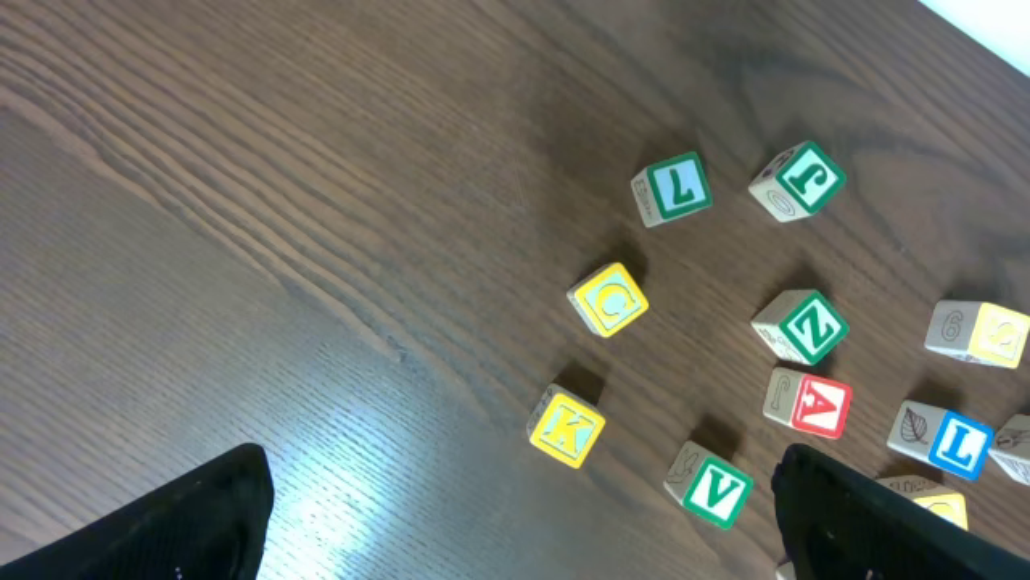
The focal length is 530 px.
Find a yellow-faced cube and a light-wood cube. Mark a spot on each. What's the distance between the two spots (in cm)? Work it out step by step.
Yellow-faced cube: at (605, 297), depth ≈ 27.3 cm
Light-wood cube: at (799, 324), depth ≈ 27.9 cm
Gap across the image ≈ 10.6 cm
Depth gap = 27.9 − 27.3 = 0.6 cm
Distance = √(gap across the image² + depth gap²) = √(10.6² + 0.6²) = 10.6 cm
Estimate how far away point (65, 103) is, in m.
0.289
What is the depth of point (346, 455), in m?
0.293
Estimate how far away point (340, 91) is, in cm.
29.8
